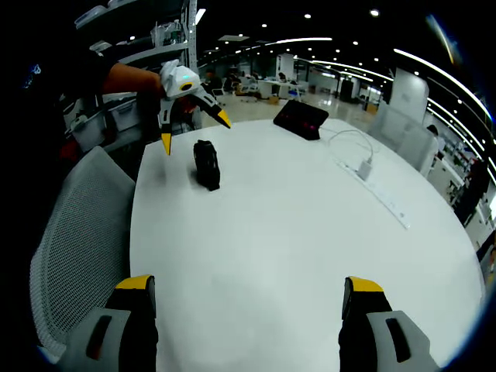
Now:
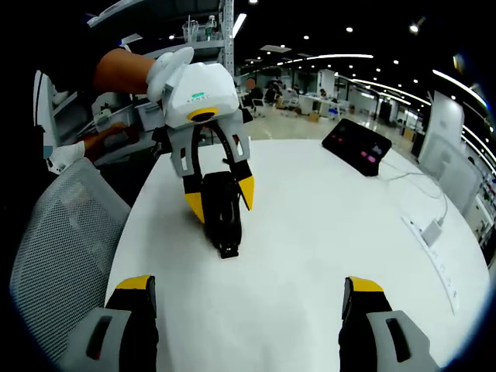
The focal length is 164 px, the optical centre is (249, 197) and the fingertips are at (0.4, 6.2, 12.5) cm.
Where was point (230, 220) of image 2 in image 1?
[213, 165]
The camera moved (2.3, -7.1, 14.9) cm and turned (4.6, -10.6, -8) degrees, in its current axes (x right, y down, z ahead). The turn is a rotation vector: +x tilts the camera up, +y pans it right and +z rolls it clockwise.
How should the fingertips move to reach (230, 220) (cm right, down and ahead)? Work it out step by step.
In image 1: (213, 165)
Lens distortion: small
Corrected for the turn = (213, 165) rotated by (-4.6, 10.6, 8) degrees = (248, 177)
Disparity in y = 177 − 220 = -43 px
Pixels from centre = 177 − 197 = -20 px
Depth = (focal length × move down − pixels from centre × move ahead) / disparity = (164 × (-7.1) − (-20) × 14.9) / (-43) = (-1164.4 − (-298)) / (-43) = -866.4 / (-43) = 20.1 cm
Right of the camera = (x − centre x) × depth / focal length = (230 − 249) × 20.1 / 164 = -2.3 cm
Down from the camera = (y − centre y) × depth / focal length = (220 − 197) × 20.1 / 164 = 2.8 cm
From the fingertips = (right, down, depth) − fingertips = (-2.3, 2.8, 20.1) − (0.4, 6.2, 12.5) = (-2.7, -3.4, 7.6) cm
Would closing now pinch that exact spot? no
